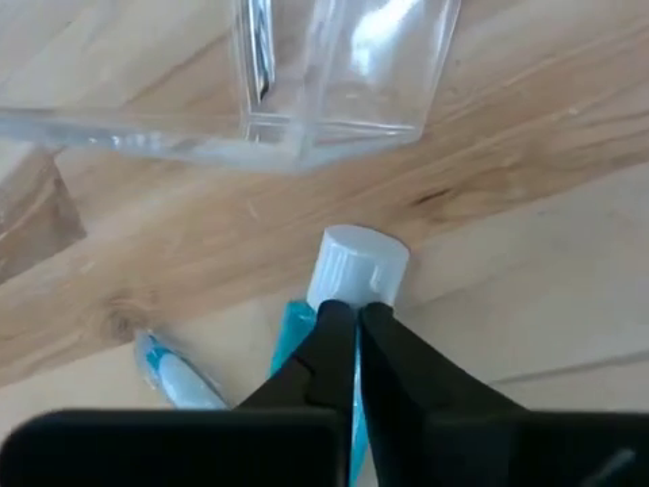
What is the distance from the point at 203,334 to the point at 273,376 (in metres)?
0.08

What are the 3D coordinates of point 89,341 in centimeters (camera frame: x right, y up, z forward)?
(-8.5, -3.6, 15.7)

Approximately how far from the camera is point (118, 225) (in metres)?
0.14

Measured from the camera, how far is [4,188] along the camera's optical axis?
15.2cm

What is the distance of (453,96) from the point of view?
0.325ft

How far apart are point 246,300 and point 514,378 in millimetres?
76

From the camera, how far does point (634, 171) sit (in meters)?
0.09

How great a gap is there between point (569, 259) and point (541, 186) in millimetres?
18

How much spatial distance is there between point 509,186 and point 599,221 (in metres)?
0.02

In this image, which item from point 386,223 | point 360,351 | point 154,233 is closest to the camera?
point 360,351

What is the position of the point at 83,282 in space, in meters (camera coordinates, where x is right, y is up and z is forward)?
(-0.084, -0.014, 0.151)

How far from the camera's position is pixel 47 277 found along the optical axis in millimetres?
156

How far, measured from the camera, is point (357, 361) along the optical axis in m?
0.09

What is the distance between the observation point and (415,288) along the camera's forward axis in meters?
0.11

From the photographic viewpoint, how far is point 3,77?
14.0 centimetres

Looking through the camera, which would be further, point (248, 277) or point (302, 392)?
point (248, 277)

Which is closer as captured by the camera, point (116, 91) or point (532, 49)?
point (532, 49)

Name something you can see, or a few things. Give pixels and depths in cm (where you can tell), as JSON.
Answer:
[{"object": "clear cup", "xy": [206, 75]}, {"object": "blue tube", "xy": [294, 329], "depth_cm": 12.3}]
